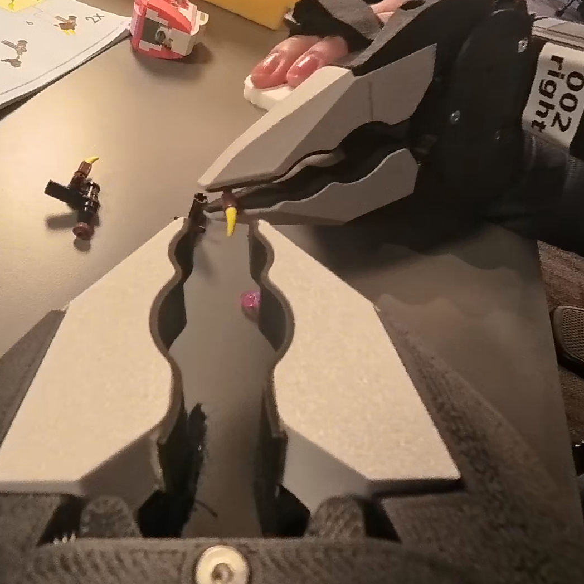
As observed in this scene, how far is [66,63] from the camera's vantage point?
26.6 cm

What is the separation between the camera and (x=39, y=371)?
0.08 metres

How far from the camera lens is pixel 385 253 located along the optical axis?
275 millimetres

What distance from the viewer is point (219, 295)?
20.7 cm

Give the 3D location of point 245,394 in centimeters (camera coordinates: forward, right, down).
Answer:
(18.3, -2.0, 4.1)

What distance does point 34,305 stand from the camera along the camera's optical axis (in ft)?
0.55

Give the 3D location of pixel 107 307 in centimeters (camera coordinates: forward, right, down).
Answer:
(9.1, -4.0, 0.3)

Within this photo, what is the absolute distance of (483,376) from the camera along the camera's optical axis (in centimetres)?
24.5

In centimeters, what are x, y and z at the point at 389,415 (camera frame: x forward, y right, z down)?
(7.7, 1.5, 2.0)

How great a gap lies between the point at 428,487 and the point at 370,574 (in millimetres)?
18

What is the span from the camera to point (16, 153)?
208mm

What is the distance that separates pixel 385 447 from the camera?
0.238 ft

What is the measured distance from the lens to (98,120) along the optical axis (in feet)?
0.81
